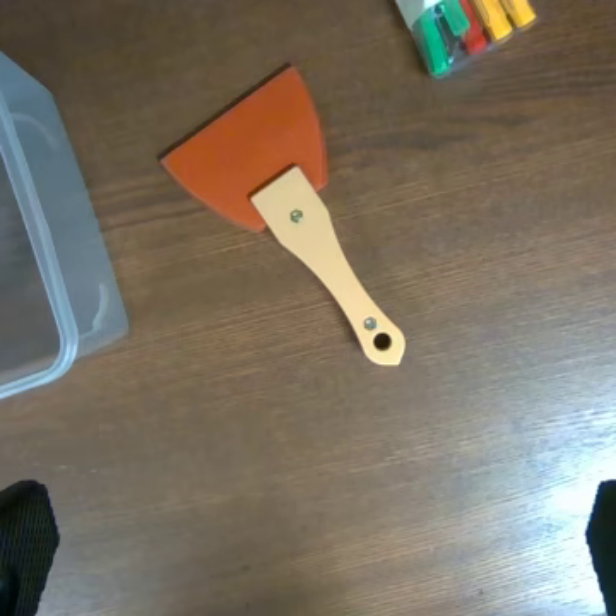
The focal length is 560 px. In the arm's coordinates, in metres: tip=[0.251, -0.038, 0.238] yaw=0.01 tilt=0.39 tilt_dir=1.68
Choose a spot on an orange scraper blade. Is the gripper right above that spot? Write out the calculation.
Orange scraper blade: at (262, 139)
Where the gripper would land: (331, 347)
Gap right in the picture ~ -0.041 m
Gap up in the picture ~ 0.124 m
Picture right, in the arm's axes = (cos(yaw), sin(yaw)) = (cos(0.01), sin(0.01)) = (1.000, 0.010)
Picture up, in the arm's axes = (-sin(yaw), cos(yaw)) = (-0.010, 1.000)
Move = gap right * picture right + gap up * picture up = -0.041 * (1.000, 0.010) + 0.124 * (-0.010, 1.000) = (-0.042, 0.124) m
Target = tip + move = (0.251, -0.038) + (-0.042, 0.124) = (0.209, 0.086) m
Length of the move = sqrt((-0.042)**2 + 0.124**2) = 0.131 m
Lined up (within 0.02 m)? 0.131 >= 0.02, so no
